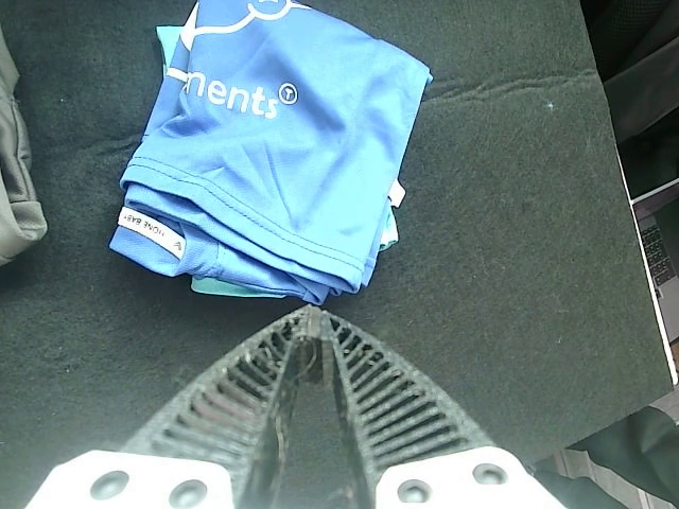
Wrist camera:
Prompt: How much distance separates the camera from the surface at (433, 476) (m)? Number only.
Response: 0.076

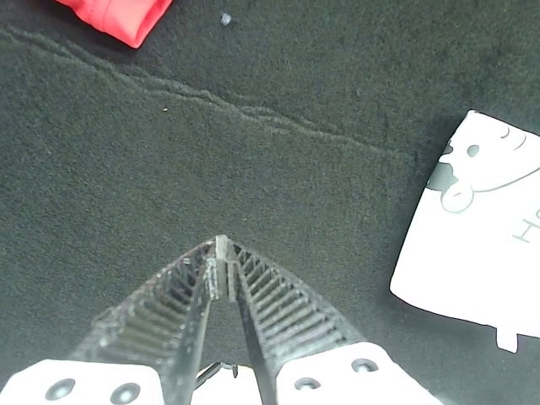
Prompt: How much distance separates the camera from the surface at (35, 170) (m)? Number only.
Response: 0.289

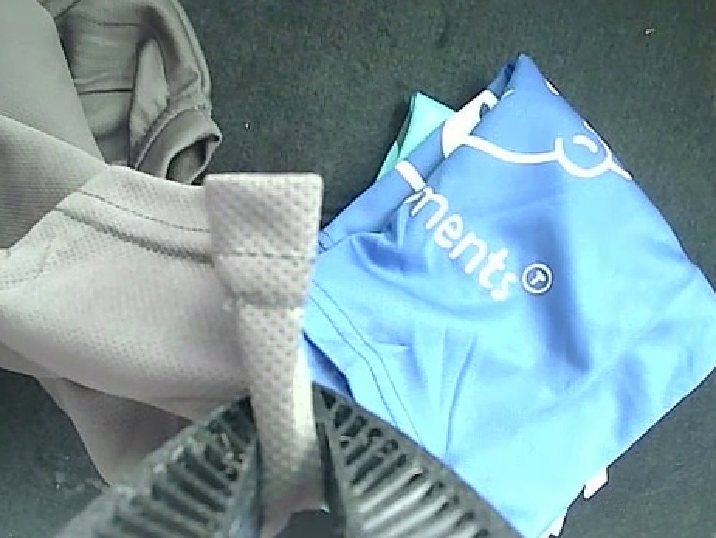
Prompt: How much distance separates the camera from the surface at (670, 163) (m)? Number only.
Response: 0.373

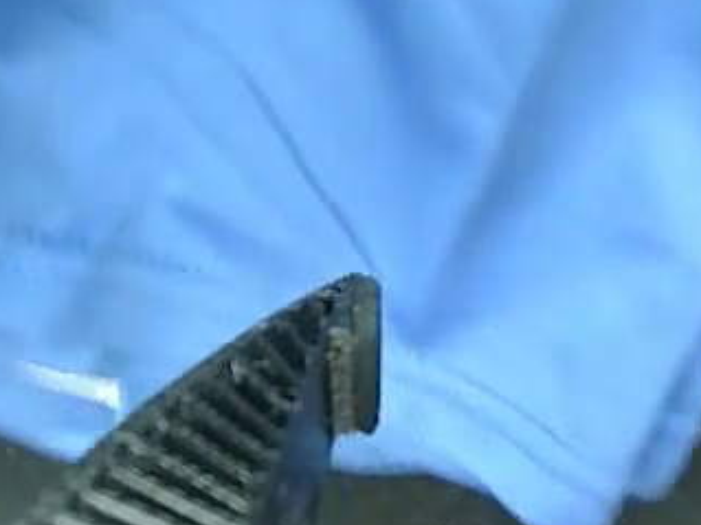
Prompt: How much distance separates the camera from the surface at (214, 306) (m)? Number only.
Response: 0.230

